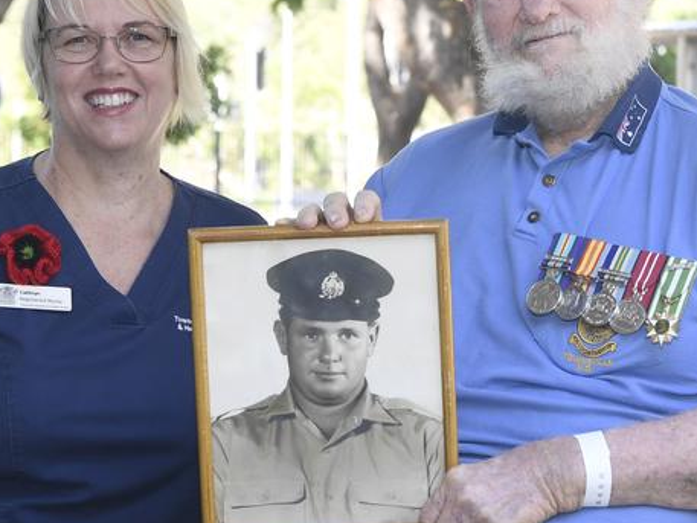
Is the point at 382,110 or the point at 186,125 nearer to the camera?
the point at 186,125

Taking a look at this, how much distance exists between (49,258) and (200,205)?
45 cm

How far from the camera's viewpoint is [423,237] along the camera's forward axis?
2892mm

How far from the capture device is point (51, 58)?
3327 mm

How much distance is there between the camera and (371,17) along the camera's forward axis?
10985mm

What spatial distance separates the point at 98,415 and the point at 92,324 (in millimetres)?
195

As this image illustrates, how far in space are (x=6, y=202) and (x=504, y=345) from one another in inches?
44.0

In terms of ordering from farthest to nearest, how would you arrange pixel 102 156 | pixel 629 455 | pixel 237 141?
1. pixel 237 141
2. pixel 102 156
3. pixel 629 455

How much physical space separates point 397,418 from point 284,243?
1.31 ft

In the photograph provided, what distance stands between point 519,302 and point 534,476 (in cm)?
44

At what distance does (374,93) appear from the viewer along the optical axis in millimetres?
9907

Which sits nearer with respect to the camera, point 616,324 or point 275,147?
point 616,324

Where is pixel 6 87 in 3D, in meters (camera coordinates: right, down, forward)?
(-9.46, -4.81, 41.34)

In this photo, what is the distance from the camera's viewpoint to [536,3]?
3164 mm

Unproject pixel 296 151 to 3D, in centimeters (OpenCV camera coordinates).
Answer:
(-114, -241, 3277)

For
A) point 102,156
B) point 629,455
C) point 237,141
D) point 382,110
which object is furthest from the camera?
point 237,141

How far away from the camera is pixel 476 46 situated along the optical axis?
11.6 feet

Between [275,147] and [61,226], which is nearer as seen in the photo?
[61,226]

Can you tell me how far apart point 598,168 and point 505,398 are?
0.52m

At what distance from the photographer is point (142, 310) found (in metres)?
3.24

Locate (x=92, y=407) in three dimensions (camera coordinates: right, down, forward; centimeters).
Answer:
(-53, 30, 313)

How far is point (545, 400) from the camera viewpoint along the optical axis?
3.01 m

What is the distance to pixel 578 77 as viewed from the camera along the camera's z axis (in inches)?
124
